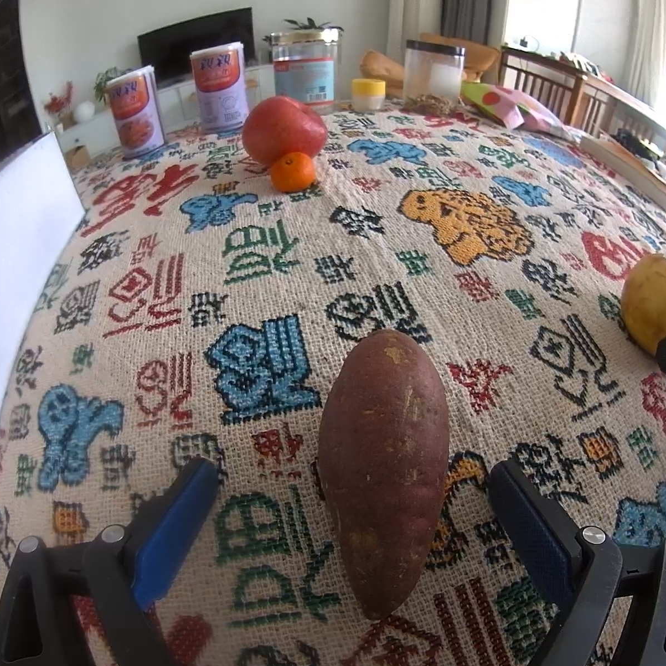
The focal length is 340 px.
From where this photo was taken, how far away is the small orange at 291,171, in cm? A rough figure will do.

roughly 21 cm

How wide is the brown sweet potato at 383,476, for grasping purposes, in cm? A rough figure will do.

roughly 4 cm

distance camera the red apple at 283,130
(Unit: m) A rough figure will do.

roughly 0.20 m

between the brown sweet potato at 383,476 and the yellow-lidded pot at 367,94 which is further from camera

the yellow-lidded pot

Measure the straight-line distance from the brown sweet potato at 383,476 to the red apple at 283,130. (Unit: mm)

roughly 241 mm

